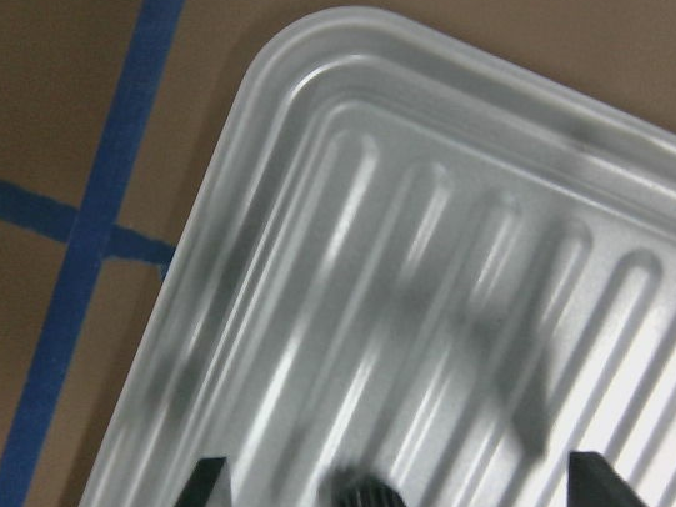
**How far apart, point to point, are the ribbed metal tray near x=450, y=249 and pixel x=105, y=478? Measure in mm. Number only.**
110

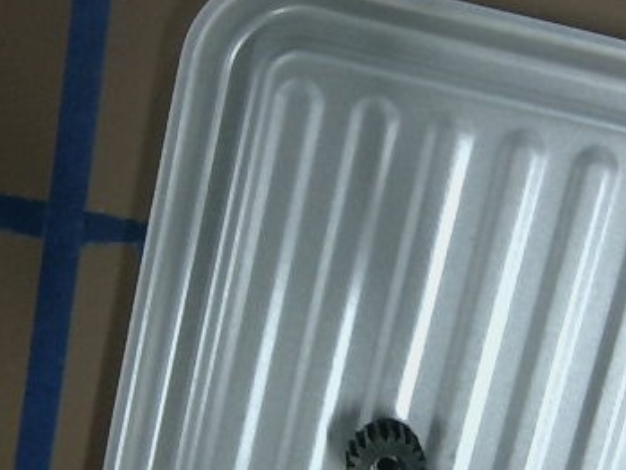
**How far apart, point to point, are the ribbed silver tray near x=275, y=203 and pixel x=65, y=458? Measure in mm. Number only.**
94

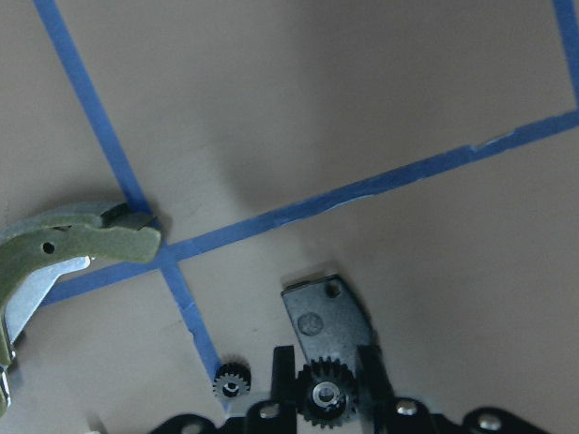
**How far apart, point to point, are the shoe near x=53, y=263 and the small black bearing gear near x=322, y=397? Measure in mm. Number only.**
155

